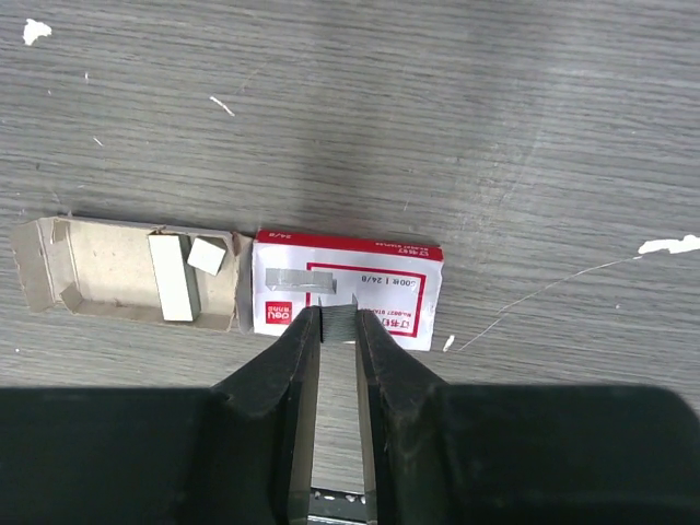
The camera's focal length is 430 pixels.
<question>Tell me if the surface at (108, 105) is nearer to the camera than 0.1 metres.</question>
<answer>no</answer>
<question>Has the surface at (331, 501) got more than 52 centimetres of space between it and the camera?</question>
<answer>no</answer>
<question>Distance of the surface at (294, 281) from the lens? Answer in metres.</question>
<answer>roughly 0.156 metres</answer>
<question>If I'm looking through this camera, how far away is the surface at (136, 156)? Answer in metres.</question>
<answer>roughly 0.155 metres</answer>
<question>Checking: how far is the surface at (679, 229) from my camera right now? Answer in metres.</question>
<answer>roughly 0.150 metres</answer>
